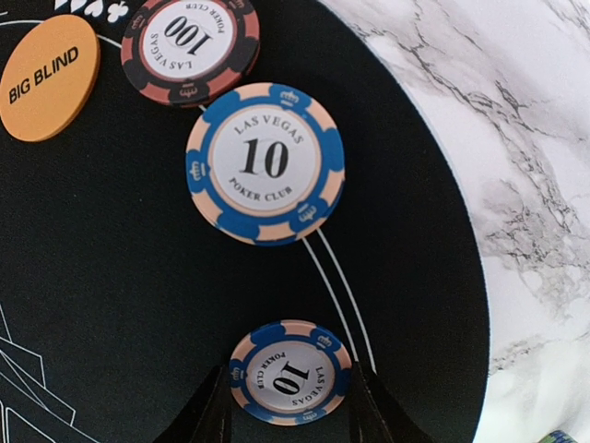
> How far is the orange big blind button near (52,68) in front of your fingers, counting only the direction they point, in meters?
Roughly 0.04 m.
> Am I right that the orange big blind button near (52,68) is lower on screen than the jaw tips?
No.
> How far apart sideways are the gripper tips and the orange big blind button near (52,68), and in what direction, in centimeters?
From here, 8 cm to the left.
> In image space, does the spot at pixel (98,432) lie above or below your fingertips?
The spot at pixel (98,432) appears below the fingertips in the photo.
